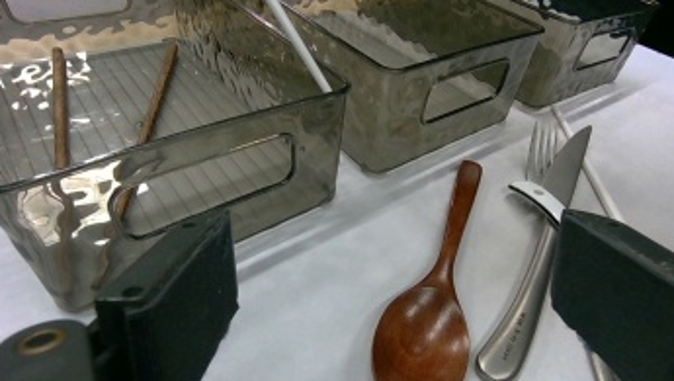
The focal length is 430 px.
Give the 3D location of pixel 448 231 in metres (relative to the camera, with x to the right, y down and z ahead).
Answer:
(0.063, 0.023, 0.235)

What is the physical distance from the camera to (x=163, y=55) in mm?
381

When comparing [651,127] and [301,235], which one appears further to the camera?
[651,127]

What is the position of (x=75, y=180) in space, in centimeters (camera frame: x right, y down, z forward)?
(-9.3, -0.3, 15.6)

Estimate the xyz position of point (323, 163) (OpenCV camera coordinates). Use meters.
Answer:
(-0.007, -0.015, 0.232)

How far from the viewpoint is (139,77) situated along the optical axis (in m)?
0.349

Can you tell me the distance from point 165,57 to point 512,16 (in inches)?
11.01

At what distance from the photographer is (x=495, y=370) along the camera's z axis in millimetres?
181

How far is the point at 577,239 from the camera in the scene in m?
0.085

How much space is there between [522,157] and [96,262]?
27.8 cm

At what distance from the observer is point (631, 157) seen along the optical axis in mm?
323

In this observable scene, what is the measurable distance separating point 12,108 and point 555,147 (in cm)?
39.5

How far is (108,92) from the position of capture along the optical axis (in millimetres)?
329

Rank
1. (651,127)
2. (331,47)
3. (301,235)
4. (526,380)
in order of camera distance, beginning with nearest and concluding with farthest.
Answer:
(526,380), (301,235), (331,47), (651,127)

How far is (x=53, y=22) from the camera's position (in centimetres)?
34.8

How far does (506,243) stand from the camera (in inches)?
9.62

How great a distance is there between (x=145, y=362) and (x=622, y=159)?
0.365m

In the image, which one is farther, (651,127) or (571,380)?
(651,127)

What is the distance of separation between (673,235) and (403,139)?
0.609 ft

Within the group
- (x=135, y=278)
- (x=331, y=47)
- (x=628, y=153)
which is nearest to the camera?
(x=135, y=278)

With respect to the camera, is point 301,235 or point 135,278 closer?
point 135,278

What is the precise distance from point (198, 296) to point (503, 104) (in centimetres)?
30.3

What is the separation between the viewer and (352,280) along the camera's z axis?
0.713ft
